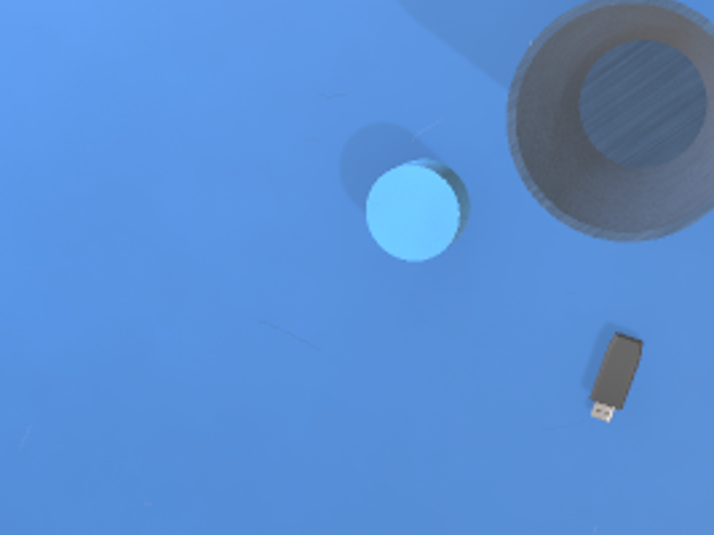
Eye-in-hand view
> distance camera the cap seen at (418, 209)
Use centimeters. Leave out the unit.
42.4
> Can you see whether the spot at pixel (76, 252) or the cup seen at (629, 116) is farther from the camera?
spot at pixel (76, 252)
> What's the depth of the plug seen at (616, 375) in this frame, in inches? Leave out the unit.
16.8
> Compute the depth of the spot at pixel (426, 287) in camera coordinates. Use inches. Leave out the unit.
17.7
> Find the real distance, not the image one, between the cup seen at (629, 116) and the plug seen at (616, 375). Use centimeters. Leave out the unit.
10.0
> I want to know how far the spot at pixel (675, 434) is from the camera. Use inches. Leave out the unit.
17.0
